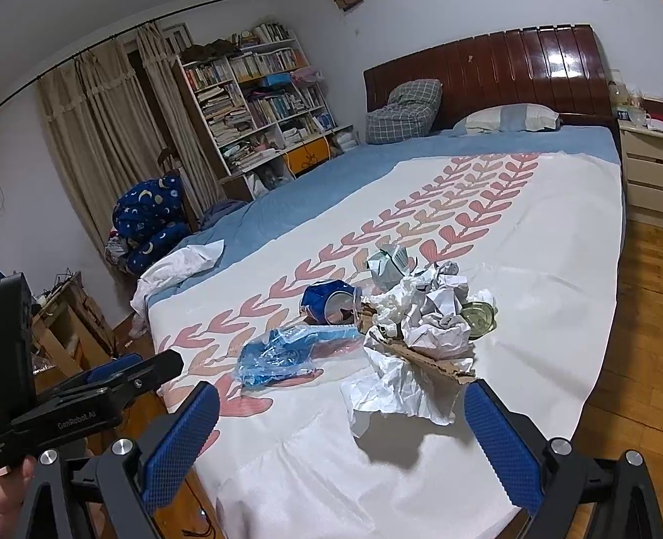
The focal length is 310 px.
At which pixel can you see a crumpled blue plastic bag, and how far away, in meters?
(286, 355), 0.344 meters

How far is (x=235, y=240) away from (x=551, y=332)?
106.3 cm

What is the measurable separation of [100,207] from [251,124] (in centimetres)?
132.4

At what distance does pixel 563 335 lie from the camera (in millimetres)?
250

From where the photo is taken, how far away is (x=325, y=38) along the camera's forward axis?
6.974ft

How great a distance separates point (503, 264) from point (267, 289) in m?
0.445

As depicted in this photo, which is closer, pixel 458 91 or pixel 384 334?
pixel 384 334

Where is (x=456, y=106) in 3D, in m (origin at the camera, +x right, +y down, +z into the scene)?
(0.745, -1.015, 1.579)

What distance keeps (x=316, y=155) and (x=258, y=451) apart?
2.316m

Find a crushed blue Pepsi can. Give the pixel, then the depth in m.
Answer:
(331, 301), 0.405 m

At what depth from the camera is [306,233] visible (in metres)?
0.848

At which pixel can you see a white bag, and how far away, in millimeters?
[391, 390], 228 millimeters

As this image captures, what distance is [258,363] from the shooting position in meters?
0.336

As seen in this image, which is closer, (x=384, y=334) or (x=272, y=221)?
(x=384, y=334)

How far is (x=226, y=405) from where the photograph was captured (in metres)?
0.306

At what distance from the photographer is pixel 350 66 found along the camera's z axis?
2.142 metres

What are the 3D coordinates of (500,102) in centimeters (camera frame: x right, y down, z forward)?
(92.6, -96.8, 134.8)

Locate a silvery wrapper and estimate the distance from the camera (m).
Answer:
[388, 263], 0.359 m

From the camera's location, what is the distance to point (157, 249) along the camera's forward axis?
1.675 m

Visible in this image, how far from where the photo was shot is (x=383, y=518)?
161 millimetres

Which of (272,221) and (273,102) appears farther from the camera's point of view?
(273,102)
